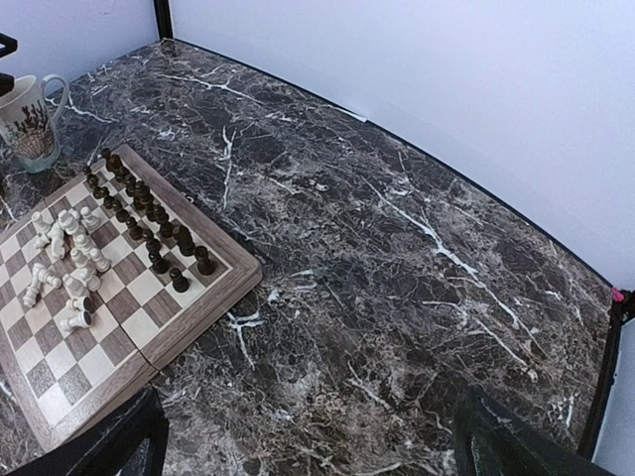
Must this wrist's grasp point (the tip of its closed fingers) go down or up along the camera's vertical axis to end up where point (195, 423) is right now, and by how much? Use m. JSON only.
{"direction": "down", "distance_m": 0.112}

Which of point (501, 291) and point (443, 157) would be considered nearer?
point (501, 291)

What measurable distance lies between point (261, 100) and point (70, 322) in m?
0.45

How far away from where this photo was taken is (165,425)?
0.311 ft

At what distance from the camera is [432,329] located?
0.33 meters

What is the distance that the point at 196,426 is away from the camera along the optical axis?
260mm

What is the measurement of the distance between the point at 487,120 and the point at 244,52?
512 mm

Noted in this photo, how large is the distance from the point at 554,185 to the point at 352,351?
0.38m

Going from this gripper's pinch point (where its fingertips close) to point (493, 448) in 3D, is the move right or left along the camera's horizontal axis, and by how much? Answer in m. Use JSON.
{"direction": "right", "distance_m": 0.050}

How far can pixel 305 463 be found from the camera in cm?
24.9

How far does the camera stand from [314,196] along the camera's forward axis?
16.81 inches

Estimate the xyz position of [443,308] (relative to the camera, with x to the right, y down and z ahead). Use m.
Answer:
(0.147, 0.076, 0.347)

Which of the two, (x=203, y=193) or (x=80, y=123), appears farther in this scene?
(x=80, y=123)

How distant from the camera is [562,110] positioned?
334 millimetres

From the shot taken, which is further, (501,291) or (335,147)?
(335,147)

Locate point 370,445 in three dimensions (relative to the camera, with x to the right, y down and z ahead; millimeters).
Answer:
(55, 184, 261)

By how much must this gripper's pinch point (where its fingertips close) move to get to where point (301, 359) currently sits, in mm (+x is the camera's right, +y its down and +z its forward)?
(-7, 61, 213)

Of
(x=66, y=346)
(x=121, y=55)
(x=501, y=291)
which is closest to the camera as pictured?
(x=66, y=346)

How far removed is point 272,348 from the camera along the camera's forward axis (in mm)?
311

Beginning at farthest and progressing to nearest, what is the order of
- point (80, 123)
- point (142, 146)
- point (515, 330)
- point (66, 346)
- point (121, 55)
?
1. point (121, 55)
2. point (80, 123)
3. point (142, 146)
4. point (515, 330)
5. point (66, 346)

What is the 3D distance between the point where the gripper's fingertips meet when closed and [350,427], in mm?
215

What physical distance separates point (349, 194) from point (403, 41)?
0.25m

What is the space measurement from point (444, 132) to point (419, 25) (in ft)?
0.56

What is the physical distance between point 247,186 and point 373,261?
0.605 feet

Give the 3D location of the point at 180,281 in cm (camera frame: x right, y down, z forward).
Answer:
(-11.7, 3.8, 29.4)

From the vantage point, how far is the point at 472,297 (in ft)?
1.17

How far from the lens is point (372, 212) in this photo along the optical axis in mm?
419
